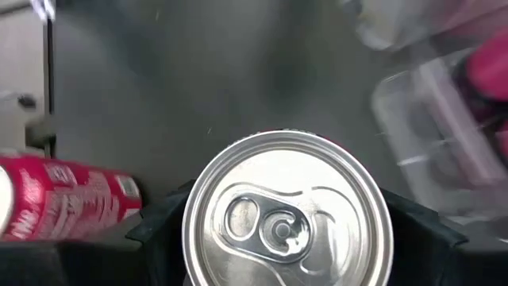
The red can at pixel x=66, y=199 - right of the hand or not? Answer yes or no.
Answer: no
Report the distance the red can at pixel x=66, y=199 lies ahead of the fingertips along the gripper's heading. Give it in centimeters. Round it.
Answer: About 3 cm along the axis.
